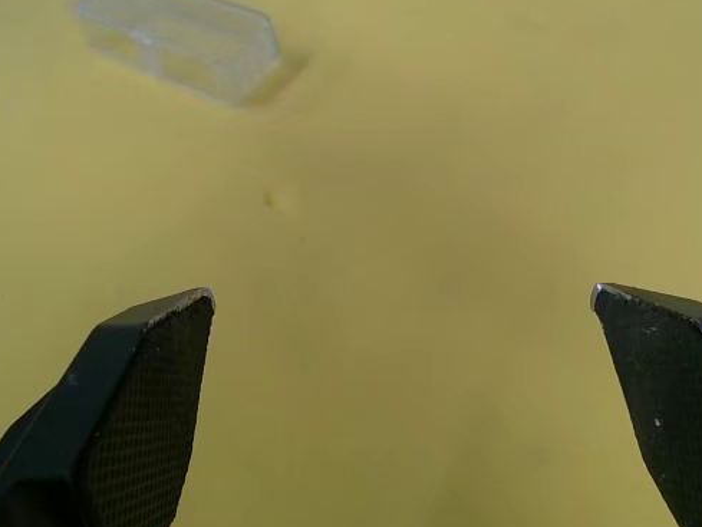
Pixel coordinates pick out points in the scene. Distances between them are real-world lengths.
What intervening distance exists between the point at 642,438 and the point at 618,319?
1.9 cm

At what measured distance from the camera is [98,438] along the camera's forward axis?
61mm

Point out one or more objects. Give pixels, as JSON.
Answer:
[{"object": "clear cover", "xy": [177, 35]}]

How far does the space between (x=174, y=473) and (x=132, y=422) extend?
0.017 m

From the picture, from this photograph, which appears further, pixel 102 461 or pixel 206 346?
pixel 206 346

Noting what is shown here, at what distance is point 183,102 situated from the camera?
24.1 cm

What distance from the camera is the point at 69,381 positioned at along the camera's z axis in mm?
66

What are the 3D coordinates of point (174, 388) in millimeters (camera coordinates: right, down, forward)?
(-26, 18, 83)

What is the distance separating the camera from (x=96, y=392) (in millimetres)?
64

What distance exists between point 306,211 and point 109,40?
0.469ft

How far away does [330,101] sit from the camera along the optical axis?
0.236 metres

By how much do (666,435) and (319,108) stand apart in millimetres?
187

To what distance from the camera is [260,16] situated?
0.262m

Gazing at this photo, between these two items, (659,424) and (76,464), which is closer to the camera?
(76,464)

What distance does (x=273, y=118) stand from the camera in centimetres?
23.4

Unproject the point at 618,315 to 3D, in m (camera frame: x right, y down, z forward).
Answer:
(0.046, 0.009, 0.095)

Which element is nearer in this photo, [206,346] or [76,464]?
[76,464]

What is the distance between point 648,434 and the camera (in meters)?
0.086
